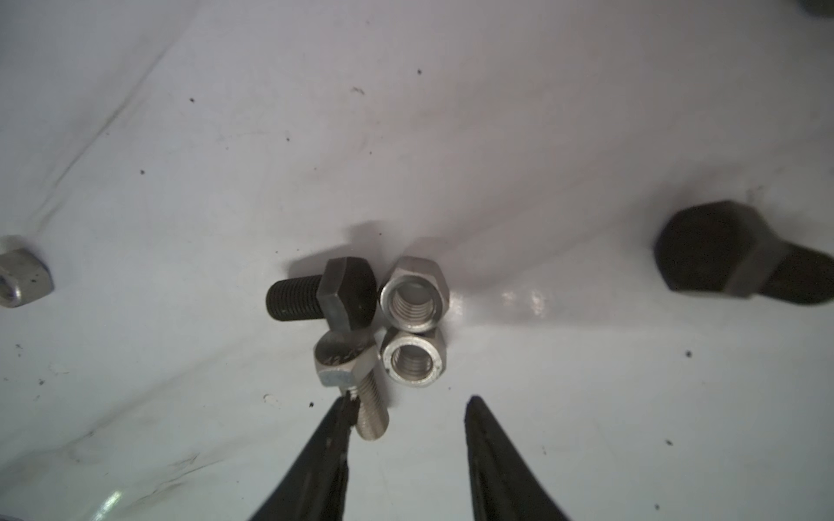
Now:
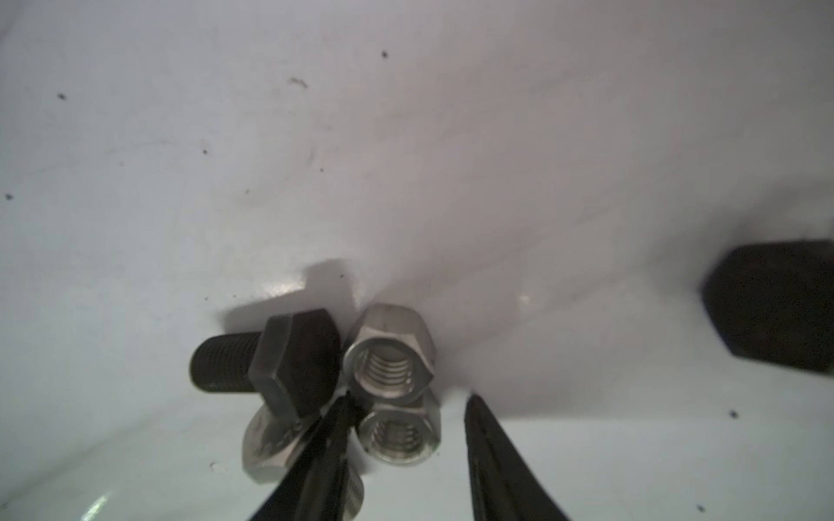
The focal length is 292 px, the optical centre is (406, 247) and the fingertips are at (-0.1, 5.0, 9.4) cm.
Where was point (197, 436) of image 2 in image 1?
[257, 369]
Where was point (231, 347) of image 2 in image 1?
[298, 285]
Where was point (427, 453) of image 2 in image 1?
[434, 376]
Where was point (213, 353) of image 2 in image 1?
[284, 289]
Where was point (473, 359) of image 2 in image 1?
[478, 303]
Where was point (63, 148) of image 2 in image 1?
[187, 136]
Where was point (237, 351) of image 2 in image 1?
[303, 287]
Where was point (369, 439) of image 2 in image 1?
[391, 362]
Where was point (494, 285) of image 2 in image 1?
[494, 241]
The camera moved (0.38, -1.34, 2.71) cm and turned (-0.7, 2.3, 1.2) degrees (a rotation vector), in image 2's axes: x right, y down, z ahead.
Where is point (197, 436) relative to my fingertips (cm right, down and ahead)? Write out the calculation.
In image 1: (257, 369)
Lens distortion: small
Corrected for the turn = (257, 369) rotated by (0.7, -2.3, -1.2) degrees = (245, 371)
Parallax in y = 371 - 436 = -65 px
Pixels from centre = 371 - 247 = 124 px
Depth = (focal length · move down - pixels from centre · move ahead) / parallax = (292 · (-1.34) - 124 · 2.71) / (-65) = (-391.28 - 336.04) / (-65) = -727.32 / (-65) = 11.2 cm
Right of the camera ≈ -8.0 cm
Down from the camera ≈ 6.8 cm
From the fingertips = (right, down, depth) - fingertips = (-8.0, 6.8, 11.2) - (-0.1, 5.0, 9.4) = (-7.9, 1.8, 1.8) cm
Would the fingertips close on that exact spot? no
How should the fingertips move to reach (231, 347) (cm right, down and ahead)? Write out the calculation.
In image 1: (298, 285)
Lens distortion: small
Corrected for the turn = (298, 285) rotated by (0.7, -2.3, -1.2) degrees = (285, 284)
Parallax in y = 284 - 347 = -63 px
Pixels from centre = 284 - 247 = 37 px
Depth = (focal length · move down - pixels from centre · move ahead) / parallax = (292 · (-1.34) - 37 · 2.71) / (-63) = (-391.28 - 100.27) / (-63) = -491.55 / (-63) = 7.8 cm
Right of the camera ≈ -4.7 cm
Down from the camera ≈ 2.5 cm
From the fingertips = (right, down, depth) - fingertips = (-4.7, 2.5, 7.8) - (-0.1, 5.0, 9.4) = (-4.6, -2.5, -1.6) cm
Would the fingertips close on that exact spot? no
